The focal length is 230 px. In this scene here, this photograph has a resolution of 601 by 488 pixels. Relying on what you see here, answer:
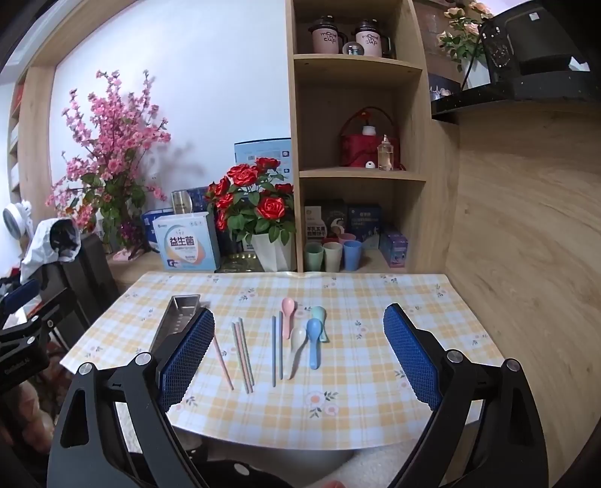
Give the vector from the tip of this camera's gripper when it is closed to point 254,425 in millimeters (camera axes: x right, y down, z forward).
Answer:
(-77, 279, 194)

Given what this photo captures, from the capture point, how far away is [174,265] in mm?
946

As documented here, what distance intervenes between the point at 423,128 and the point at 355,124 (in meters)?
0.33

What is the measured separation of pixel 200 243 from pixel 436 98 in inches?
40.40

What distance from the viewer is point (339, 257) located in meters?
0.85

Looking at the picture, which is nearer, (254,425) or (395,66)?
(254,425)

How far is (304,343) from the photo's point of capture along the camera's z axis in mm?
523

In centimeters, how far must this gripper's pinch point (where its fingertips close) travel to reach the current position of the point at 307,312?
52.3

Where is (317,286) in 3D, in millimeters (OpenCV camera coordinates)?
(68, 122, 749)

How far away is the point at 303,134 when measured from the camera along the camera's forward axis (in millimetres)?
931

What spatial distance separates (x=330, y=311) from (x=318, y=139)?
2.358 feet

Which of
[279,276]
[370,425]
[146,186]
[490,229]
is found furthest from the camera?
[146,186]

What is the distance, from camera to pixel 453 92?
0.70 m

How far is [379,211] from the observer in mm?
986

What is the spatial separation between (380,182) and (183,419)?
110.6 centimetres

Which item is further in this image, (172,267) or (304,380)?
(172,267)

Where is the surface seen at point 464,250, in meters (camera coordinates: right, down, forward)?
(0.552, 0.003, 0.622)

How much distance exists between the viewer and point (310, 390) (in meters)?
0.40

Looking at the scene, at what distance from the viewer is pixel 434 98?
0.53 m

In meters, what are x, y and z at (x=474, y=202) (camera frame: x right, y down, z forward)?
(0.545, -0.144, 0.545)

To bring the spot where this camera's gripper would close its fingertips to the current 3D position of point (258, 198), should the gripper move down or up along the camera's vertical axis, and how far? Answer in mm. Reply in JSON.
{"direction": "up", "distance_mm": 183}

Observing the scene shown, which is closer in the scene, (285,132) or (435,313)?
(435,313)

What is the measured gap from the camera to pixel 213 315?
62.8 cm

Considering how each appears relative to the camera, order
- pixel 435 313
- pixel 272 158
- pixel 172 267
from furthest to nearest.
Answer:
pixel 172 267
pixel 272 158
pixel 435 313

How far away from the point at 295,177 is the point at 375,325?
1.576 feet

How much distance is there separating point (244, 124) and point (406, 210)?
813mm

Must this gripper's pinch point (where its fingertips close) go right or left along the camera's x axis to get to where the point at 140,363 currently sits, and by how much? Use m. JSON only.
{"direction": "left", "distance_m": 0.059}
